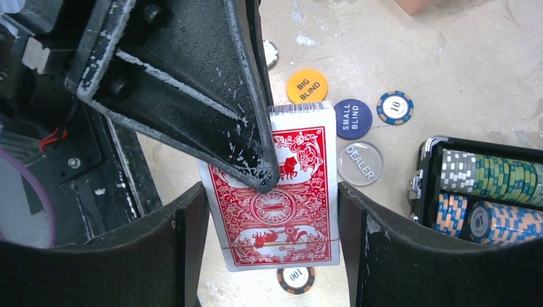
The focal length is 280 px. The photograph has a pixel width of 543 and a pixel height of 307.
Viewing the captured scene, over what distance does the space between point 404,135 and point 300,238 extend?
0.720 feet

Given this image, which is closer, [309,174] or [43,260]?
[43,260]

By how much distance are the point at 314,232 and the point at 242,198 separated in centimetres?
4.1

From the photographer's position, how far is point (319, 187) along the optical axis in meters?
0.132

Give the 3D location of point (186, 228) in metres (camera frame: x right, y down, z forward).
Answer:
(-0.033, 0.026, 0.102)

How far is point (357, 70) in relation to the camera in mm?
331

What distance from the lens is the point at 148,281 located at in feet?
0.240

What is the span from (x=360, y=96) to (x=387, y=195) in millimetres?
116

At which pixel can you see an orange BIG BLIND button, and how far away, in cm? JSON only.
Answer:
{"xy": [307, 86], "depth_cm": 33.3}

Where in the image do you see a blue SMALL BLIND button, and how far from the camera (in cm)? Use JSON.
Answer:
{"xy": [353, 118], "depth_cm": 31.7}

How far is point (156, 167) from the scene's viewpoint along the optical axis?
1.136 ft

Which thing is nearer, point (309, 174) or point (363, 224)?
point (363, 224)

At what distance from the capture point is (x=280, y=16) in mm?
361

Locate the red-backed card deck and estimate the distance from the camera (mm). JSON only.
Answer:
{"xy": [282, 224], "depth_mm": 141}

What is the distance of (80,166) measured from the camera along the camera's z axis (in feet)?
1.151

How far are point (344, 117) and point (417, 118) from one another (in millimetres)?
80

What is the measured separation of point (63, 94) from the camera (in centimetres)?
34.9

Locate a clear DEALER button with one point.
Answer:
(360, 163)

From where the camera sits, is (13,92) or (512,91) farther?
(512,91)

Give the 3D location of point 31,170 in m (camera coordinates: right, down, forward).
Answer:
(-0.323, 0.016, 0.362)

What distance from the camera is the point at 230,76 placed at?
109mm
